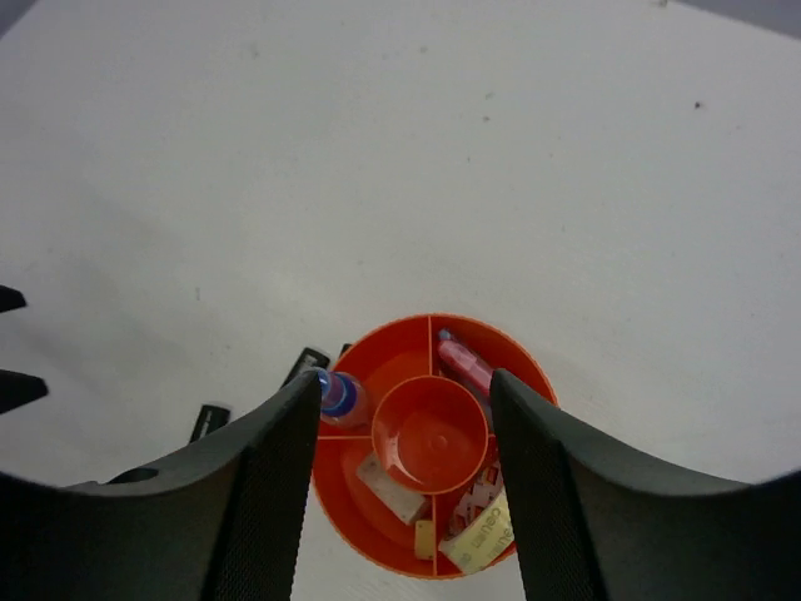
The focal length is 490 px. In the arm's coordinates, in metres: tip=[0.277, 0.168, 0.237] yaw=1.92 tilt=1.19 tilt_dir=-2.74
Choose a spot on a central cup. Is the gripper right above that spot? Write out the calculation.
Central cup: pixel (429, 422)
Going straight down, the gripper lands at: (442, 418)
Gap right in the picture ~ -0.008 m
Gap up in the picture ~ -0.002 m
Picture right, in the arm's axes = (cos(yaw), sin(yaw)) = (cos(1.92), sin(1.92)) = (-0.342, 0.940)
Picture up, in the arm's axes = (-sin(yaw), cos(yaw)) = (-0.940, -0.342)
Move = gap right * picture right + gap up * picture up = -0.008 * (-0.342, 0.940) + (-0.002) * (-0.940, -0.342) = (0.005, -0.007) m
New position = tip + move = (0.277, 0.168) + (0.005, -0.007) = (0.282, 0.161) m
Length of the move = sqrt(0.005**2 + (-0.007)**2) = 0.009 m
Lined up (within 0.02 m)? 0.009 < 0.02, so yes
